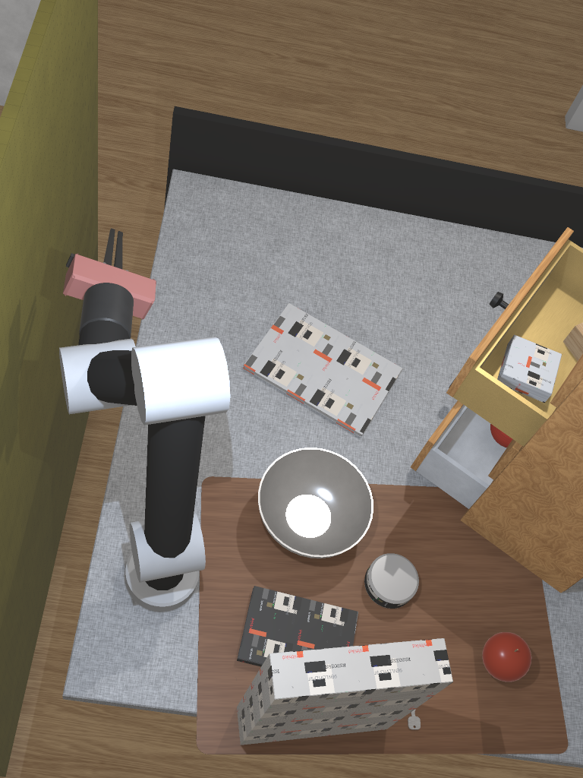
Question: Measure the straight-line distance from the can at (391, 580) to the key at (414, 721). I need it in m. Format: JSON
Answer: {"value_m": 0.22}

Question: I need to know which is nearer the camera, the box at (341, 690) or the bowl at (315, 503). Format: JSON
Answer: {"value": "box"}

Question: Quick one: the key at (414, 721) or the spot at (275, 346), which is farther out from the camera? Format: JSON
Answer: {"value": "spot at (275, 346)"}

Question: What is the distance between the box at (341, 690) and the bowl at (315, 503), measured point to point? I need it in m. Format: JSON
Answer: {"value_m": 0.50}

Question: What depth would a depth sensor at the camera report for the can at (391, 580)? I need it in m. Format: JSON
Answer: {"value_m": 1.55}

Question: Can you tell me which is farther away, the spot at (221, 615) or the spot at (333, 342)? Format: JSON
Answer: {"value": "spot at (333, 342)"}

